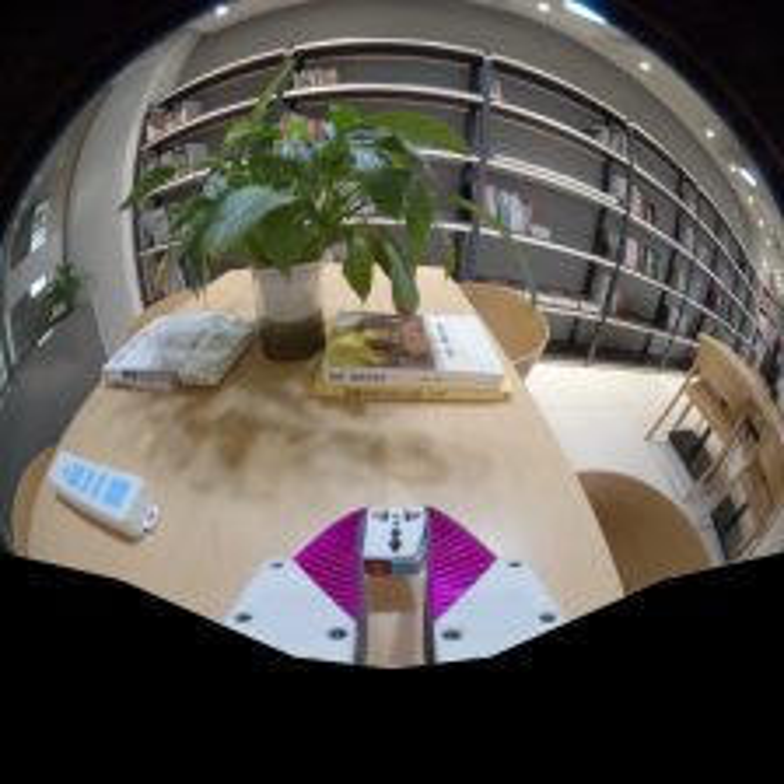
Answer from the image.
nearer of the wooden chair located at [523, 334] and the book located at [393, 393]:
the book
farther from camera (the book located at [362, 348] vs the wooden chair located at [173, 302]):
the wooden chair
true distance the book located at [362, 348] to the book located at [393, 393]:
7 centimetres
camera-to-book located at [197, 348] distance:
36 centimetres
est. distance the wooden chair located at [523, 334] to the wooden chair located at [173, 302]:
97 centimetres
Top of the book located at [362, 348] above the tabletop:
4 centimetres
